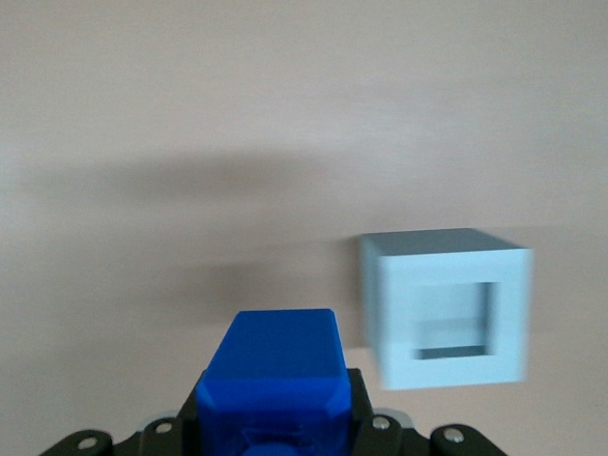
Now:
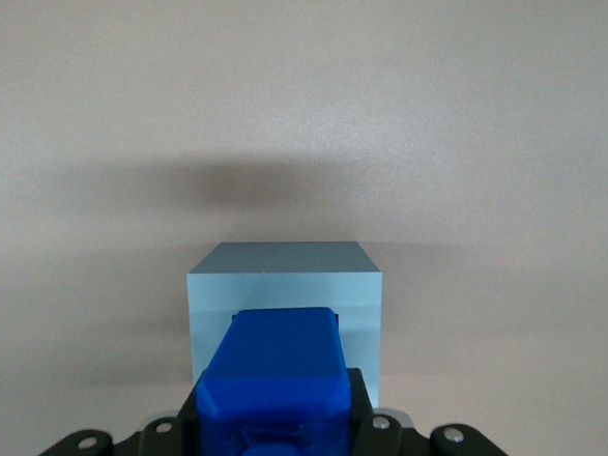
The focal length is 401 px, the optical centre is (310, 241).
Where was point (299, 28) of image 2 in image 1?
[430, 57]
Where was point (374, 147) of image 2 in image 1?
[489, 151]
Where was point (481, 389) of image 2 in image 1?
[575, 344]
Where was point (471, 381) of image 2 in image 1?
[567, 339]
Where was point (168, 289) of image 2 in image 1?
[323, 275]
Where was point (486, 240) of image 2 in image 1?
[579, 222]
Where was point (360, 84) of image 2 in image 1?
[479, 100]
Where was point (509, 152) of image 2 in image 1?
[598, 149]
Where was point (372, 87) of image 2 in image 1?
[488, 102]
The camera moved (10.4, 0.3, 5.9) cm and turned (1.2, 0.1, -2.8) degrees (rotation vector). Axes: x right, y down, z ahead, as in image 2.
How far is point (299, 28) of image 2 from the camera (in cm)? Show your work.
Same point in image 1: (430, 57)
Lens distortion: small
With the camera's turn undone = (430, 57) rotated by (-1.2, -0.1, 2.8) degrees = (437, 73)
Shift in x = 437 - 299 = 138 px
Pixels from centre = 437 - 310 = 127 px
Depth = (focal length × move right - pixels from centre × move ahead) / shift = (401 × 10.4 - 127 × 5.9) / 138 = (4170.4 - 749.3) / 138 = 3421.1 / 138 = 24.8 cm
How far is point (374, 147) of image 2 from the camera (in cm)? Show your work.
Same point in image 1: (489, 151)
Lens distortion: small
With the camera's turn undone = (489, 151) rotated by (-1.2, -0.1, 2.8) degrees = (491, 169)
Shift in x = 491 - 374 = 117 px
Pixels from centre = 491 - 310 = 181 px
Depth = (focal length × move right - pixels from centre × move ahead) / shift = (401 × 10.4 - 181 × 5.9) / 117 = (4170.4 - 1067.9) / 117 = 3102.5 / 117 = 26.5 cm
